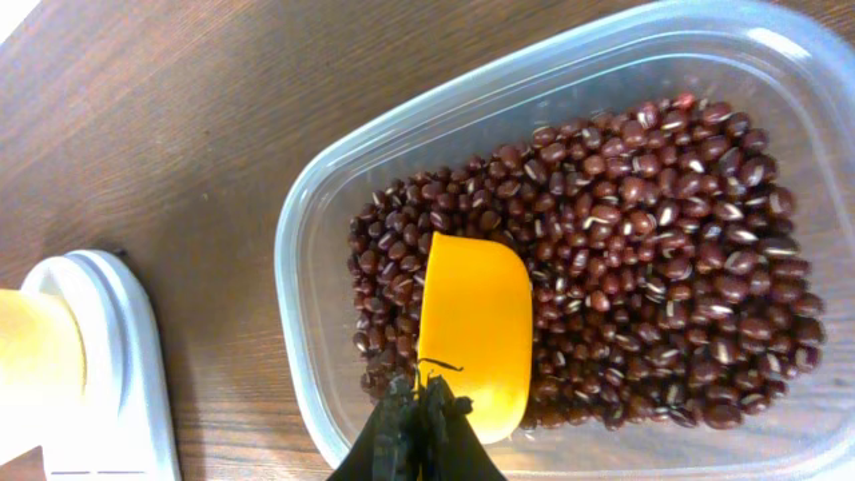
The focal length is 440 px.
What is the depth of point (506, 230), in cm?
14.4
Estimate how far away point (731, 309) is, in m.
0.116
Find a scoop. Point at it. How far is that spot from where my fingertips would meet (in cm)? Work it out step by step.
Where the fingertips would meet: pixel (422, 399), depth ≈ 9.5 cm
Scoop: pixel (476, 306), depth ≈ 12.5 cm
Ahead = object depth − fingertip depth = 12.5 − 9.5 = 3.0 cm
Right of the fingertips ≈ 1.5 cm
Down from the fingertips ≈ -1.6 cm
Straight-line distance = √(ahead² + right² + down²) = √(3.0² + 1.5² + (-1.6)²) = 3.7 cm
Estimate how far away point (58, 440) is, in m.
0.311
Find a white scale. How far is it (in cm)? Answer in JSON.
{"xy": [114, 445], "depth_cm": 29.5}
